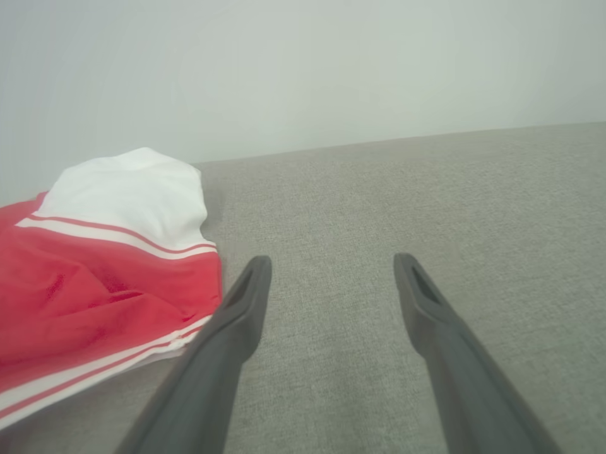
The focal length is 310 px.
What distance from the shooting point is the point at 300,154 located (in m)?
0.376

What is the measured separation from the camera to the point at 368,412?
0.467 feet

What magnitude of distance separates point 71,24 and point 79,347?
1.599 feet

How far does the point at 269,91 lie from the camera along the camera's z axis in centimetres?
52.4

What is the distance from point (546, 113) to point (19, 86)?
908 mm

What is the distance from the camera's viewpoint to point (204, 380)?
66 millimetres

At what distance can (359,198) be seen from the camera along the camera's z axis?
28.0 centimetres

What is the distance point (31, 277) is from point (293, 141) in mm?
456

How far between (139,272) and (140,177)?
92mm

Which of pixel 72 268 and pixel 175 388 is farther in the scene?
pixel 72 268

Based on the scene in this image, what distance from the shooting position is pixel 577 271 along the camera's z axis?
0.189 metres

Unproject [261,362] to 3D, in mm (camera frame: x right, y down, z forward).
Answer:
(-22, 73, 167)

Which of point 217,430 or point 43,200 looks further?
point 43,200

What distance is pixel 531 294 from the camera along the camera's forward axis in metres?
0.180

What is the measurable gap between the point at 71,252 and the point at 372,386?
7.58 inches

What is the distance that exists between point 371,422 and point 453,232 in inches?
6.04

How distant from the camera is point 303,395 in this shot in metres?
0.152

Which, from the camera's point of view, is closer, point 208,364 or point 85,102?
point 208,364

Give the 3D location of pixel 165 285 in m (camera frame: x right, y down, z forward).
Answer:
(-0.085, 0.037, 0.202)

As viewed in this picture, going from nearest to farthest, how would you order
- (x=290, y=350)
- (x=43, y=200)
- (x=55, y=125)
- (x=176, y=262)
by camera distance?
(x=290, y=350)
(x=176, y=262)
(x=43, y=200)
(x=55, y=125)

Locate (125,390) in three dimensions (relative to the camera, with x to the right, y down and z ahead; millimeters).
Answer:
(-91, 85, 163)

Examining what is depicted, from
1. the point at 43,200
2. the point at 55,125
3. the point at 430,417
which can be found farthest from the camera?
the point at 55,125

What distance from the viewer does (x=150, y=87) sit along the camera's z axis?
506 mm
